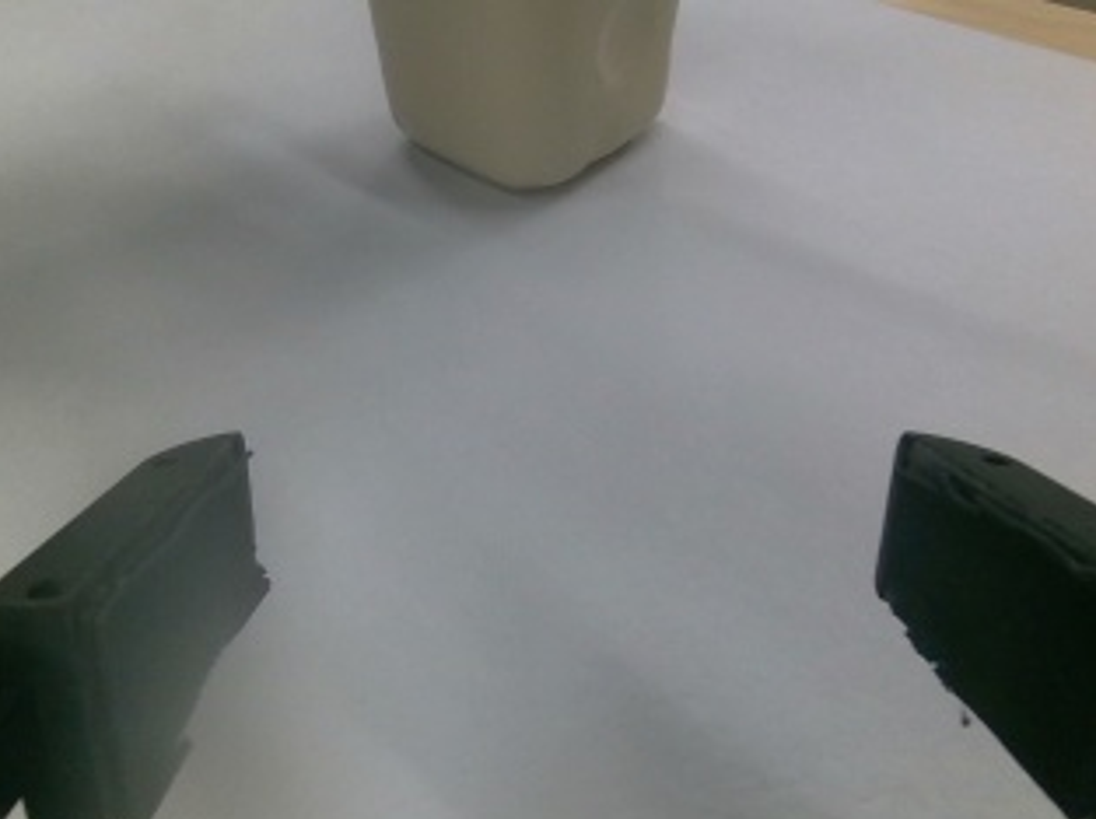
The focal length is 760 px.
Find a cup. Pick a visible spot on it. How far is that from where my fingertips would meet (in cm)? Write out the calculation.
Where the fingertips would meet: at (559, 463), depth ≈ 11.2 cm
Cup: at (526, 89), depth ≈ 22.1 cm
Forward = object depth − fingertip depth = 22.1 − 11.2 = 10.9 cm
Right of the fingertips ≈ -0.1 cm
Down from the fingertips ≈ -10.3 cm
Straight-line distance = √(forward² + right² + down²) = √(10.9² + (-0.1)² + (-10.3)²) = 15.0 cm
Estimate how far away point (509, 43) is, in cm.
21.1
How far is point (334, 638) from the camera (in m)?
0.159
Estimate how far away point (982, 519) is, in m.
0.078
